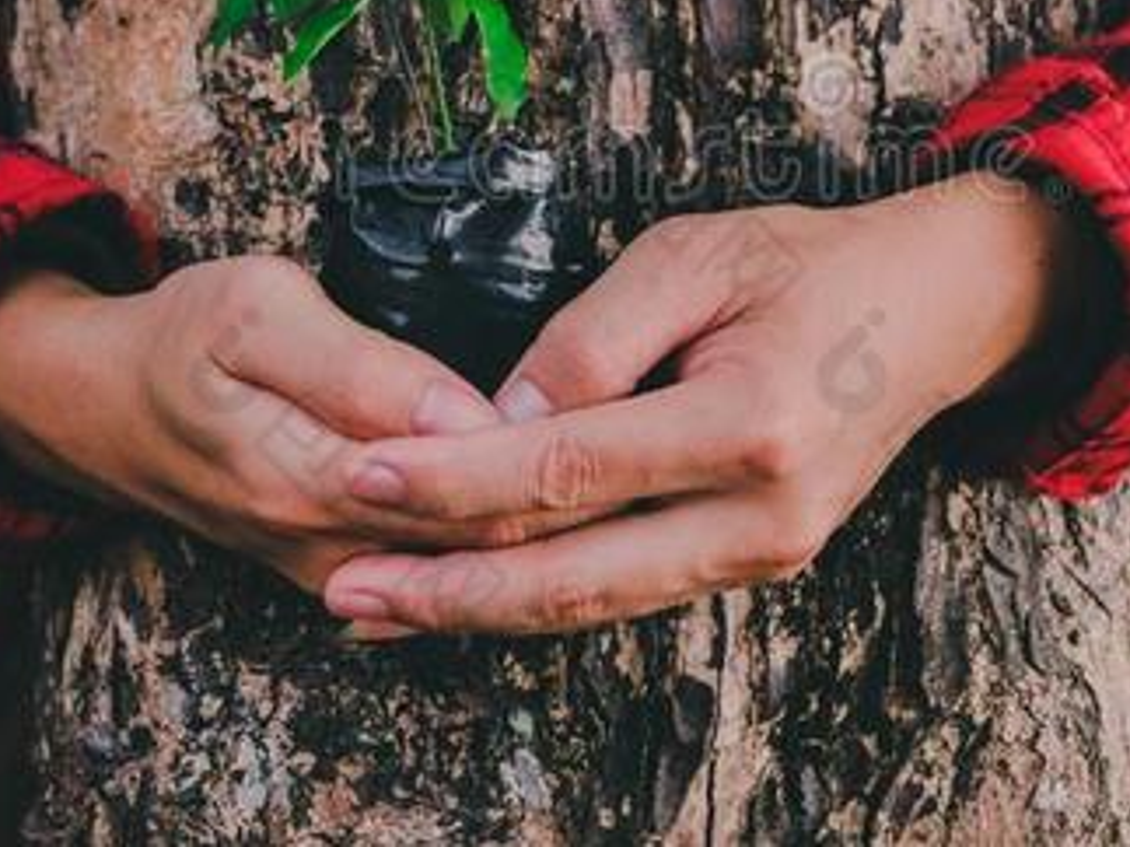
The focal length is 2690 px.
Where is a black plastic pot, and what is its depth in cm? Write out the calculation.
Location: (456, 253)
Endpoints: (327, 243), (596, 264)
Apparent span = √((596 − 327)² + (264 − 243)²) = 270 px
True span ≈ 7.9 cm
Distance = focal length × true span ÷ apparent span = 2690 × 7.9 ÷ 270 = 78.7 cm
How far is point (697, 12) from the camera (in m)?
0.84
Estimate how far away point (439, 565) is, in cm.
76.2
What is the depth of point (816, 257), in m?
0.79
